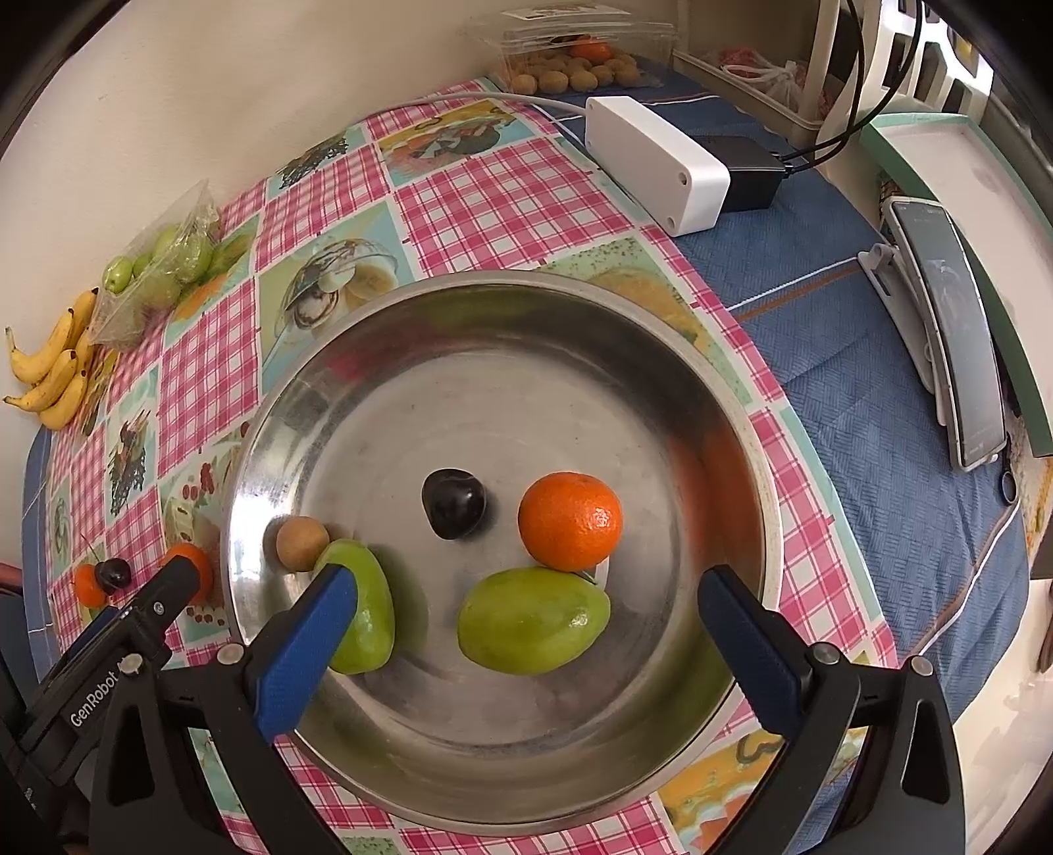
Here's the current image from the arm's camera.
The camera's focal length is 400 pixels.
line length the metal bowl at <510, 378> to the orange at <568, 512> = 76 millimeters
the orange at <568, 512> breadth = 36 millimeters
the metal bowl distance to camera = 181 millimeters
